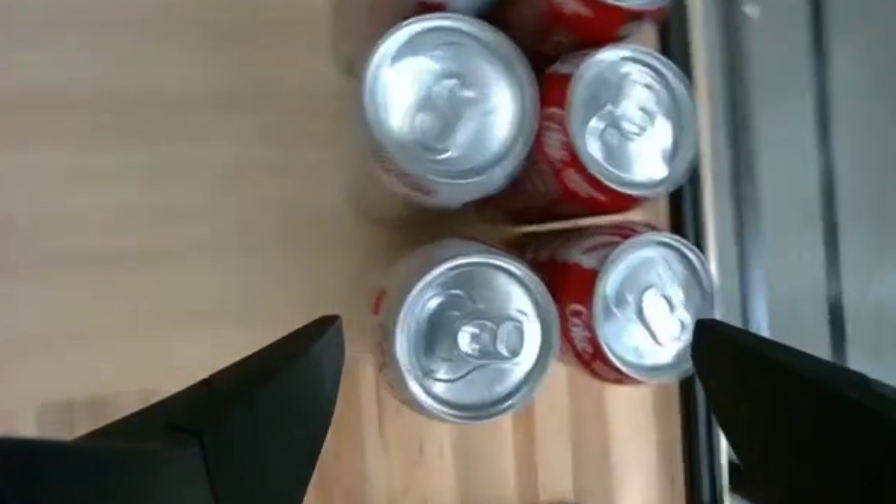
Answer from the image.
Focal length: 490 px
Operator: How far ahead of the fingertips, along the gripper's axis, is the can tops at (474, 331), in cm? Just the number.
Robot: 4.3
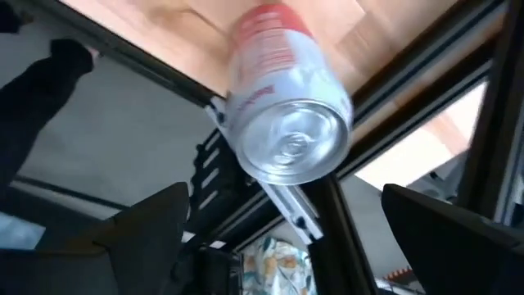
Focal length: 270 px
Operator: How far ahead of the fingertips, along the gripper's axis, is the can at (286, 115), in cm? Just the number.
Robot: 1.9
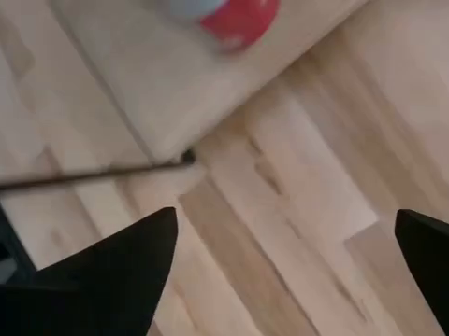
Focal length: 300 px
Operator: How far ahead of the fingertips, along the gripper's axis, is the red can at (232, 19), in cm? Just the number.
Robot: 6.5
